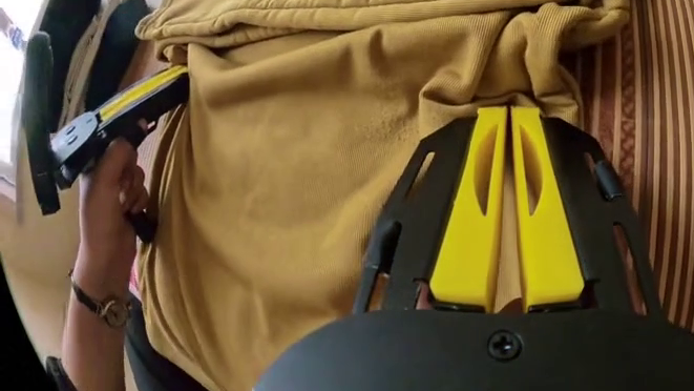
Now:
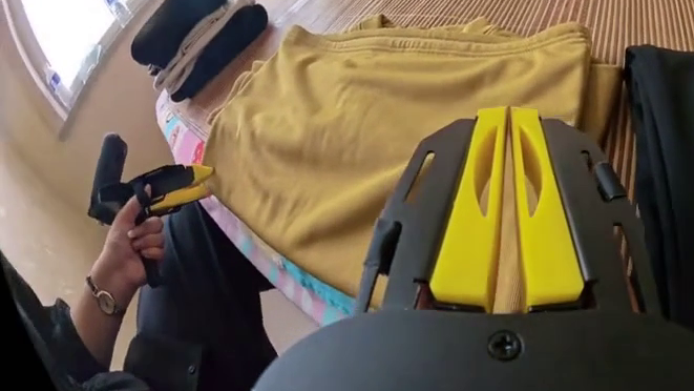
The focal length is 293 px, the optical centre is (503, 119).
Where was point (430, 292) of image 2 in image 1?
on the gripper
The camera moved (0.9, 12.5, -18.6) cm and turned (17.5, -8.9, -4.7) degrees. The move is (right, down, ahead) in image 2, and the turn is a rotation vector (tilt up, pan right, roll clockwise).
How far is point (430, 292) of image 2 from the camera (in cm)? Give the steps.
In image 1: it moves with the camera, so can't triangulate
Depth by eye ≈ 6.0 cm
